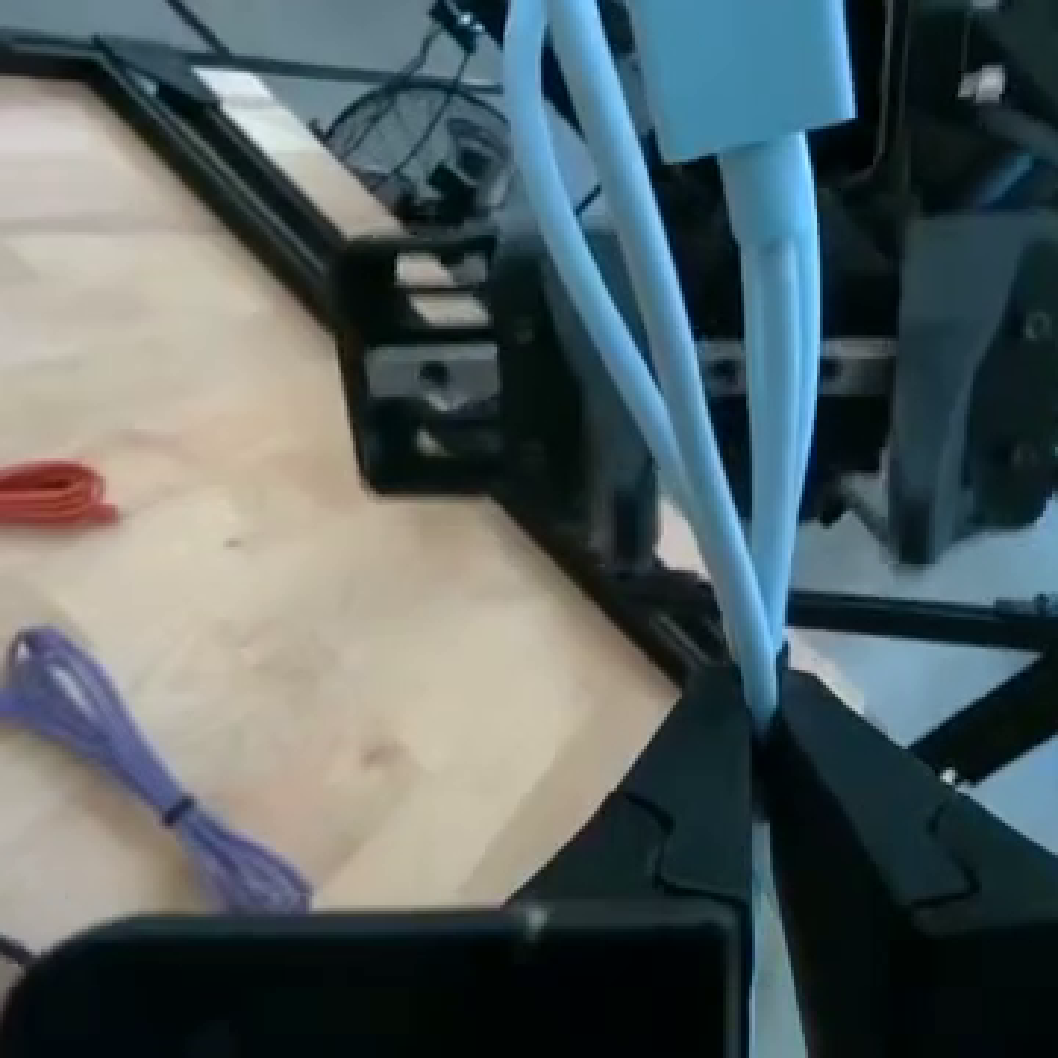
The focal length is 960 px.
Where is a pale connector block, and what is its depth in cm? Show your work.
Pixel: (739, 69)
Edge pixels: (645, 83), (847, 44)
Size in the image = √((847 - 645)² + (83 - 44)²) = 206 px
Physical size ≈ 1.7 cm
Distance from the camera = focal length · physical size / size in the image = 960 · 1.7 / 206 = 7.9 cm
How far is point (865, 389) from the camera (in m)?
0.193
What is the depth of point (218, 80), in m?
0.731
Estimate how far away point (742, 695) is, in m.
0.098
